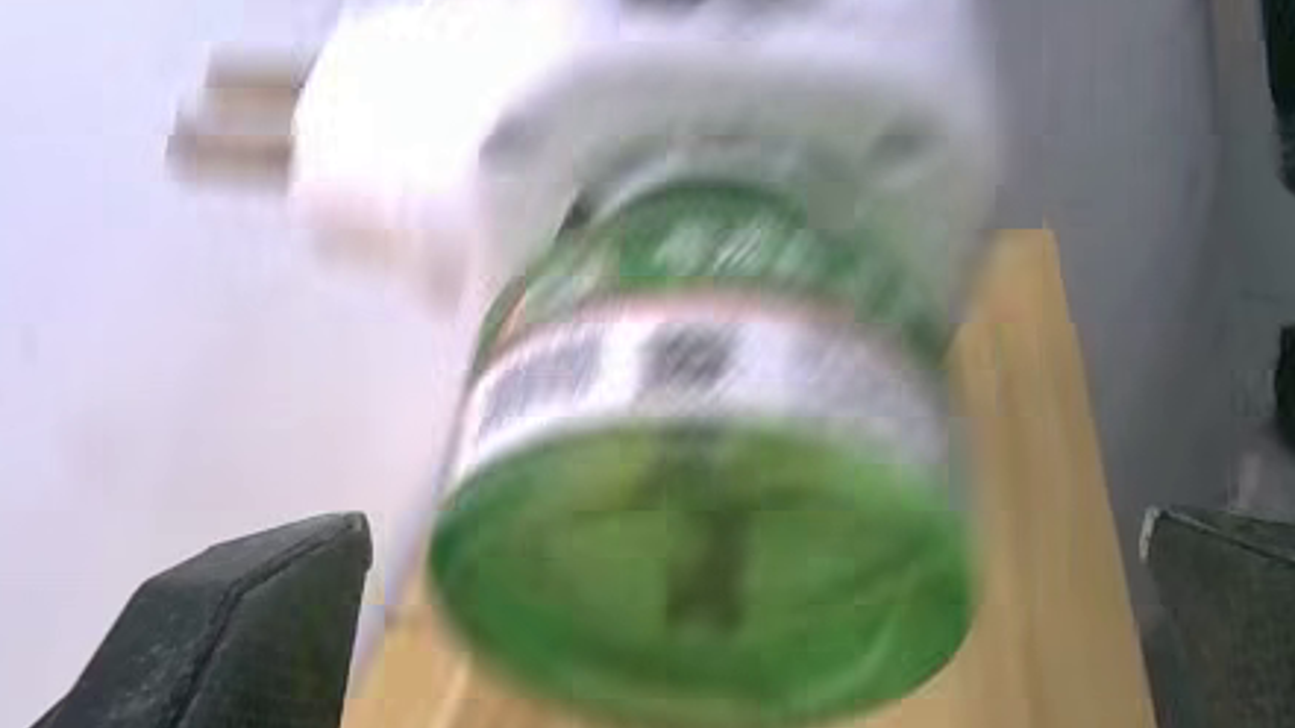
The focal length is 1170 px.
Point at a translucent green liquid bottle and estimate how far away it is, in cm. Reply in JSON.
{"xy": [762, 368], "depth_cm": 9.0}
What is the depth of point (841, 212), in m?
0.11
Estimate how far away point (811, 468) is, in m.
0.09
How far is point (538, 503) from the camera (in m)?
0.10
